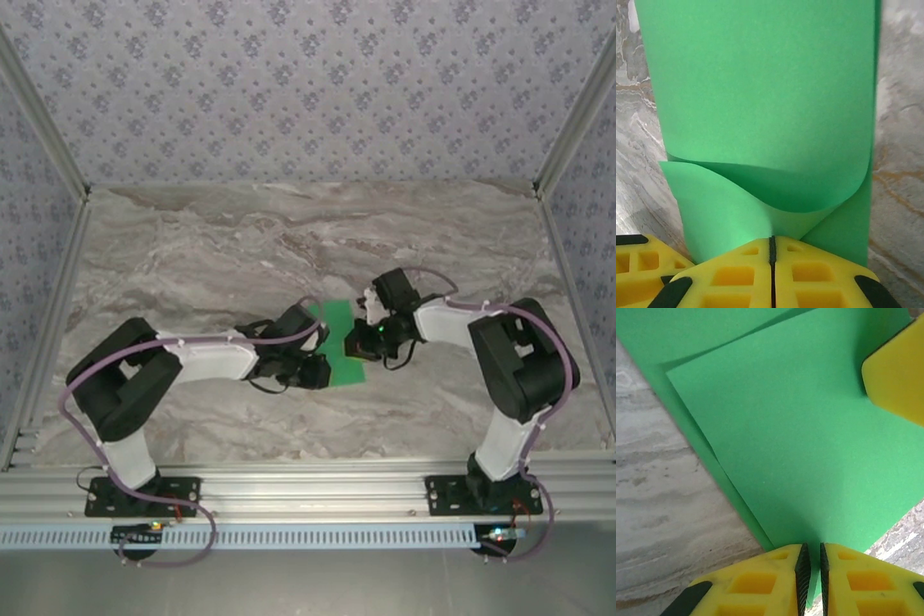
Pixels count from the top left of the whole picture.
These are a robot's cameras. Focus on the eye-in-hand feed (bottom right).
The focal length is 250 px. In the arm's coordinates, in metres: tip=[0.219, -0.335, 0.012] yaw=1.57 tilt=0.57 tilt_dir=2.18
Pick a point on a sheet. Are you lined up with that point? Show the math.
Sheet: at (811, 450)
Going straight down, the gripper lands at: (810, 556)
Gap right in the image ≈ 0.000 m
Gap up in the image ≈ 0.039 m
Image right, in the arm's axes = (cos(yaw), sin(yaw)) = (cos(1.57), sin(1.57)) = (0.001, 1.000)
Image up, in the arm's axes = (-sin(yaw), cos(yaw)) = (-1.000, 0.001)
Move = gap right · image right + gap up · image up = 0.000 · (0.001, 1.000) + 0.039 · (-1.000, 0.001) = (-0.039, 0.000) m
Goal = tip + move = (0.219, -0.335) + (-0.039, 0.000) = (0.180, -0.335) m
Distance to move = √((-0.039)² + 0.000²) = 0.039 m
Lined up (within 0.02 m)? 0.039 ≥ 0.02, so no
